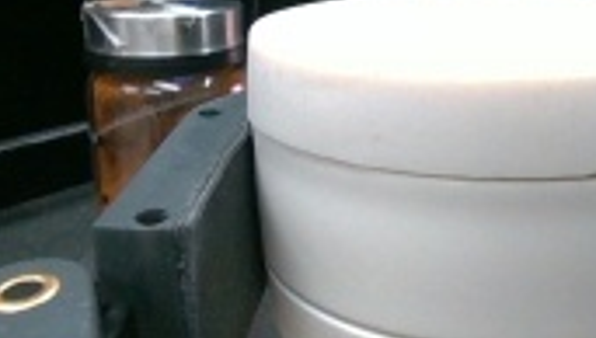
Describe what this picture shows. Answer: A dark gripper part is beside a large round white container, with an amber glass jar with a shiny metallic lid behind it on a dark surface.
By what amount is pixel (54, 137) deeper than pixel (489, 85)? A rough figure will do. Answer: Close to 32 cm.
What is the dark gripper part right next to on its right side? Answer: a round white container
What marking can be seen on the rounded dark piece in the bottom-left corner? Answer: It has a gold-coloured ring around a hole.
